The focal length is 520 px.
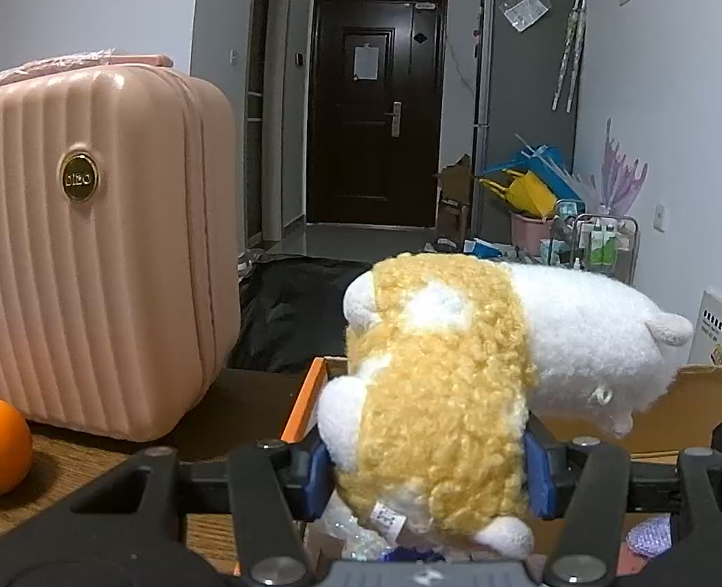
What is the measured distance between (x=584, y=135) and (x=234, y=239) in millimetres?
2524

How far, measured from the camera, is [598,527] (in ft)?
0.218

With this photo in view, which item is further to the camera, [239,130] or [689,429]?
[239,130]

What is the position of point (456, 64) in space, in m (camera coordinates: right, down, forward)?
(0.797, -2.017, 4.169)

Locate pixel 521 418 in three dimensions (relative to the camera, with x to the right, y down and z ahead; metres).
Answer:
(0.040, 0.032, 0.124)

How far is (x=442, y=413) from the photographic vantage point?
11.7 cm

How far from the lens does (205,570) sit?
5.9cm

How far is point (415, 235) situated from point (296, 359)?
11.291ft

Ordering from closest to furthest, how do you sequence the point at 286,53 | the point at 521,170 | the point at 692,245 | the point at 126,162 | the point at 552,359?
the point at 552,359, the point at 126,162, the point at 692,245, the point at 521,170, the point at 286,53

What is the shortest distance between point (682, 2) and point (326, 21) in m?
3.602

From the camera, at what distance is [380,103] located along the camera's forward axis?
438.8 centimetres

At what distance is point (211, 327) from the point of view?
0.343 meters

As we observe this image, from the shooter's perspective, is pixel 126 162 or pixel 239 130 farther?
pixel 239 130

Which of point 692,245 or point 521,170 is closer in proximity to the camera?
point 692,245

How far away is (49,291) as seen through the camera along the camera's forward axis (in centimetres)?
27.2

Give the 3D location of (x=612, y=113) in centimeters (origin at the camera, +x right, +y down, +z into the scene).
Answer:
(109.4, -80.9, 199.3)

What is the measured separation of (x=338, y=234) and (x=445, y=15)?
2173 millimetres

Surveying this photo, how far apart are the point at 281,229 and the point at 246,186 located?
62.5 cm

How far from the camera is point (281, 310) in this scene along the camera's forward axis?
1.165 meters

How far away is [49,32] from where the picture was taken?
7.590 ft

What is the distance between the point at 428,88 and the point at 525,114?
1896mm

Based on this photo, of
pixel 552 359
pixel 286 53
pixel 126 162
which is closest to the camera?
pixel 552 359

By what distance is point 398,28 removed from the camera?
4.144 m
